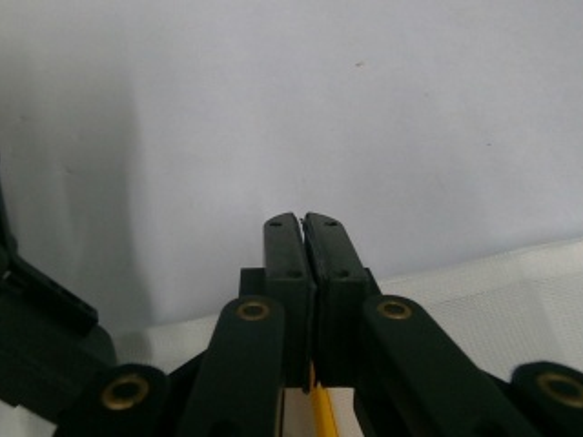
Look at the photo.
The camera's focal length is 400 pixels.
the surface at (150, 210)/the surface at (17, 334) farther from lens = The surface at (150, 210)
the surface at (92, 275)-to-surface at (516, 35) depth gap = 45 millimetres
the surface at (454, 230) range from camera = 136 millimetres
